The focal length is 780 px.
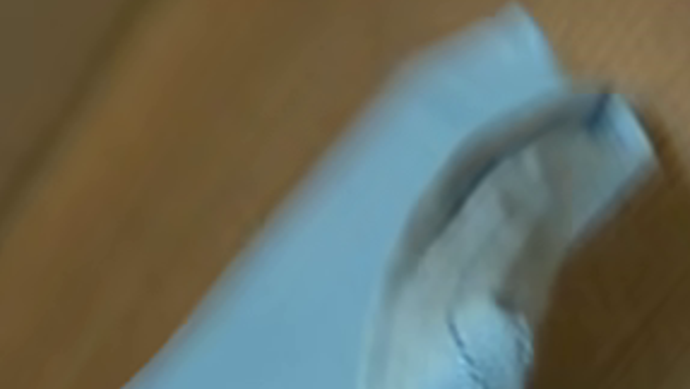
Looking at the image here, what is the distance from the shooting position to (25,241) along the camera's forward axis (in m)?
0.550

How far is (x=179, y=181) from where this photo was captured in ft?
1.610

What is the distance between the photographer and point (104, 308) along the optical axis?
503 mm

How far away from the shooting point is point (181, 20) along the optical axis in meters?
0.511

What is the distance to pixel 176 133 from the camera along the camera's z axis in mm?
499

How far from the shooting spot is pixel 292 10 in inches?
18.55

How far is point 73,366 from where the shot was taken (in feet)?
1.663

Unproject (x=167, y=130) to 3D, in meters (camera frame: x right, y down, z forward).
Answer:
(-0.110, -0.040, 0.503)

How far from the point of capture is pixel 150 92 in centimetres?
51.5

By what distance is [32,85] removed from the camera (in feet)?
1.703
